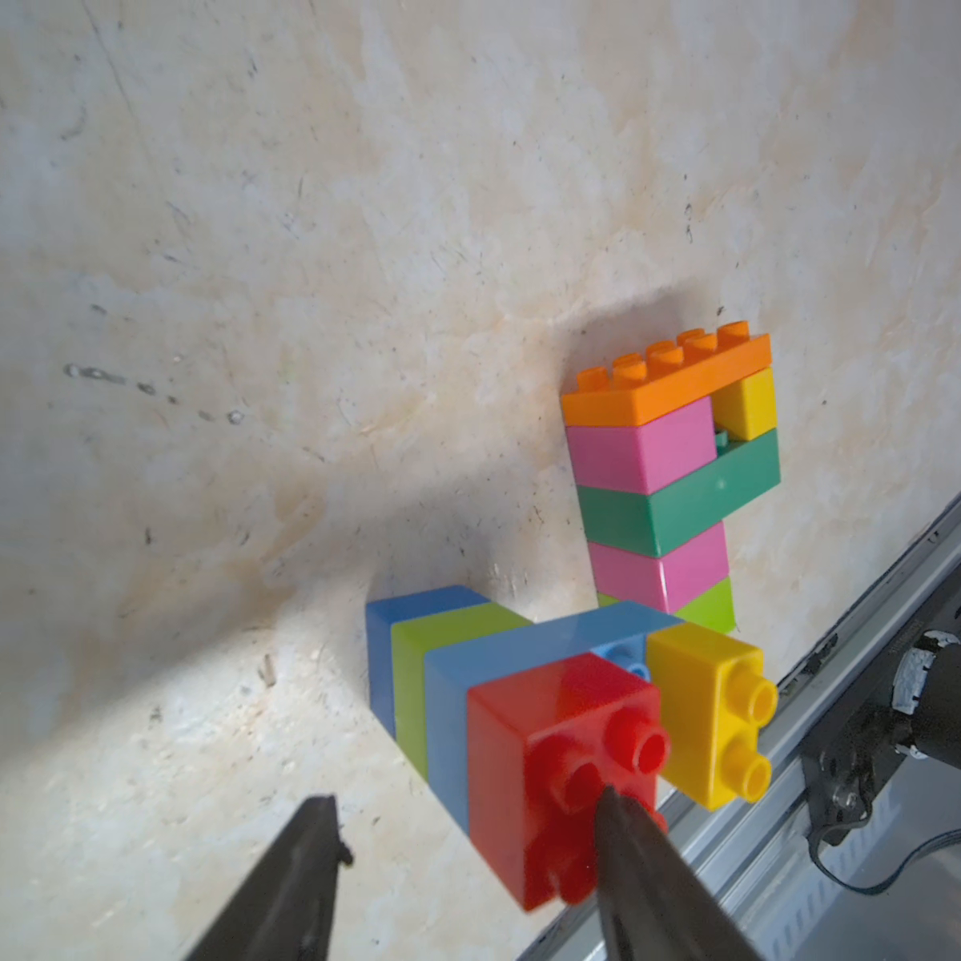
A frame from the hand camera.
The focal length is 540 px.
For the fingertips to be even with the long orange lego brick at (x=686, y=368), the arm must advance 8.8 cm.
The end effector points straight at the long orange lego brick at (x=686, y=368) after shifting 6.5 cm right and 5.3 cm up.
